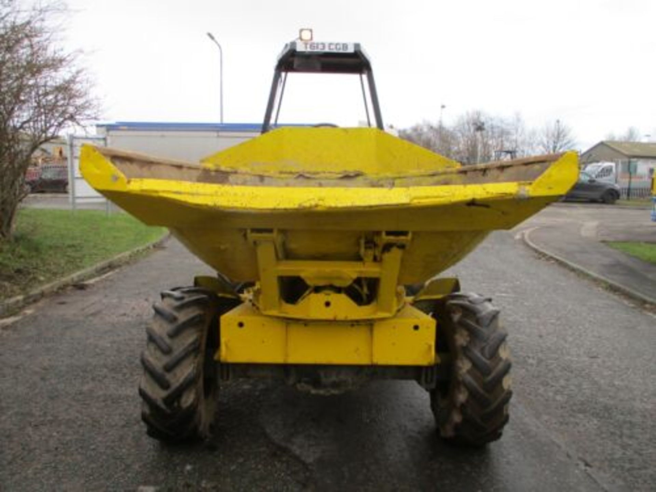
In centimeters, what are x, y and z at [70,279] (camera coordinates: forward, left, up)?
(782, 347, -45)

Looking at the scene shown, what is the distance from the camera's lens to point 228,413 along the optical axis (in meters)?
3.80

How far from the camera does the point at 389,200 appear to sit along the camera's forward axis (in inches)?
91.6

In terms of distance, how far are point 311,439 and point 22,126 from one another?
21.6ft

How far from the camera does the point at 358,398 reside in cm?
411

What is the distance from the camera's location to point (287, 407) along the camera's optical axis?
12.9 feet

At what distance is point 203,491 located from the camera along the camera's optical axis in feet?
9.44

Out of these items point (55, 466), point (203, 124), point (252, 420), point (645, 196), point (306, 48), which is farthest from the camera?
point (645, 196)

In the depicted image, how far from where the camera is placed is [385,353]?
3027 millimetres

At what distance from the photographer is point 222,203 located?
7.67 feet

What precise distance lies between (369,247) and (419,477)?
1256 millimetres

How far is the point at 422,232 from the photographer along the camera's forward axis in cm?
275

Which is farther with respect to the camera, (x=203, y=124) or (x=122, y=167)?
(x=203, y=124)

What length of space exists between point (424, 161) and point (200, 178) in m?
1.59

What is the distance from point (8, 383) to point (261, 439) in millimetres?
2121

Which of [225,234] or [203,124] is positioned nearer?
[225,234]

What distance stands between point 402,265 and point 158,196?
130cm

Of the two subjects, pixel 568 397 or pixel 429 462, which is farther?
pixel 568 397

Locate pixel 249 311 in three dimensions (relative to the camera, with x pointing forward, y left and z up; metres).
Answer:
(3.15, 0.43, -0.35)

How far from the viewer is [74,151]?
15.2m

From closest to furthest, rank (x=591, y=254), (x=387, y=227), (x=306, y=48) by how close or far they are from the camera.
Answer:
(x=387, y=227) < (x=306, y=48) < (x=591, y=254)

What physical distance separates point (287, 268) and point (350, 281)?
1.08ft

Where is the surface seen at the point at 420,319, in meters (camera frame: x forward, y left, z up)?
(3.05, -0.49, -0.39)
